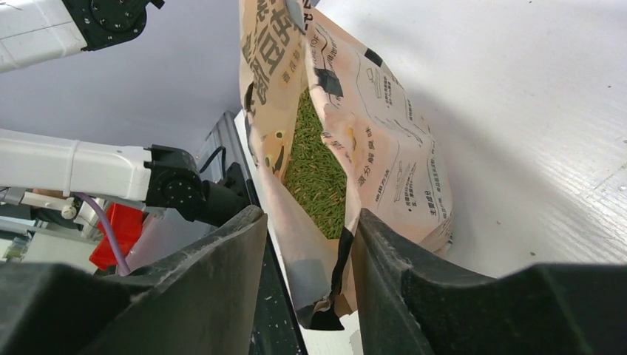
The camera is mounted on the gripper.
tool tip to the bag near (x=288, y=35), distance please
Report lengths in cm.
Answer:
9.1 centimeters.
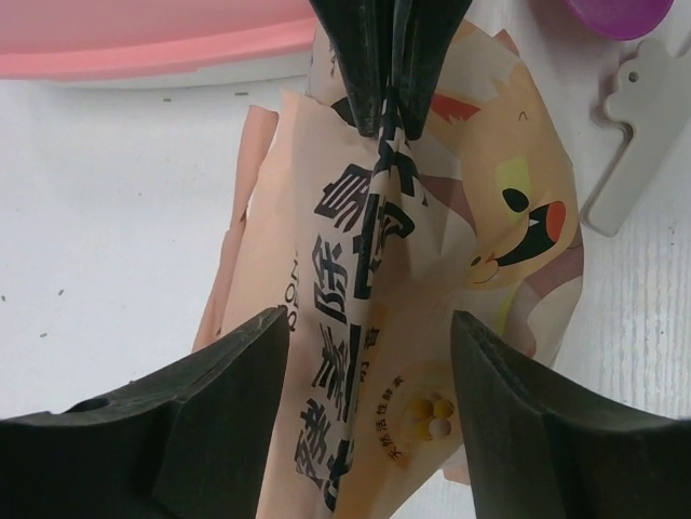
tool tip to the bag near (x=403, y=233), distance please
Report lengths in cm.
Answer:
3.4 centimeters.
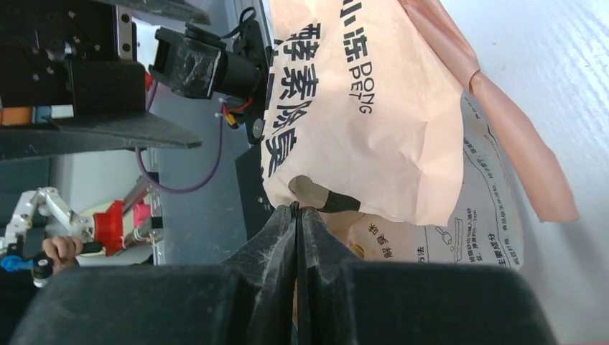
tool tip to the printed paper bag near (x=362, y=144), distance please
Report lengths in cm.
Answer:
4.4 centimeters.
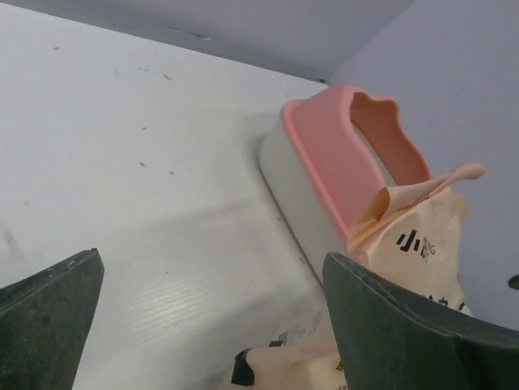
tool tip to the bag near (x=284, y=383), distance please
Report lengths in cm.
Answer:
13.1 centimeters.
